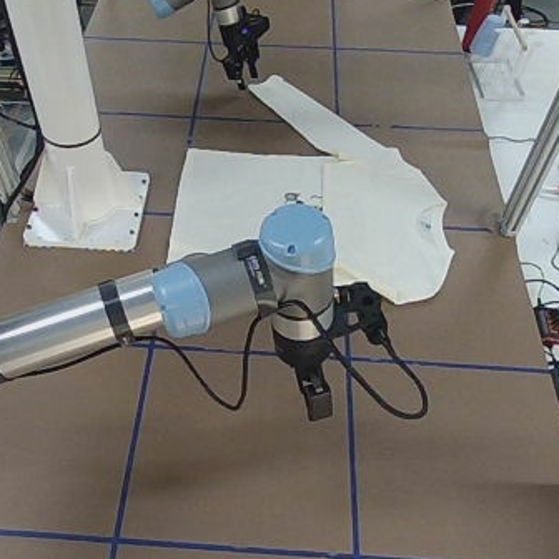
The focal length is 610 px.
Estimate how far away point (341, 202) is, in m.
1.501
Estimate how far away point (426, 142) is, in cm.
164.1
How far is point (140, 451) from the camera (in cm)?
111.6
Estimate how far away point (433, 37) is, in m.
1.964
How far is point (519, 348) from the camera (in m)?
1.249
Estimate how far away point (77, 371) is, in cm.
121.8
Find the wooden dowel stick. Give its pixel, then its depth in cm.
(518, 34), 184.8 cm
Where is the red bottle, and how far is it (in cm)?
(484, 4), 197.9 cm
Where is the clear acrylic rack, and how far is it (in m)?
(496, 57), 1.929 m
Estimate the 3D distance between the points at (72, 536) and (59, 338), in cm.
43.5
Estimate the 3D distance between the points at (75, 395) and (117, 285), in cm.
49.0
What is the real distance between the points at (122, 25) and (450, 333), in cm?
150.5
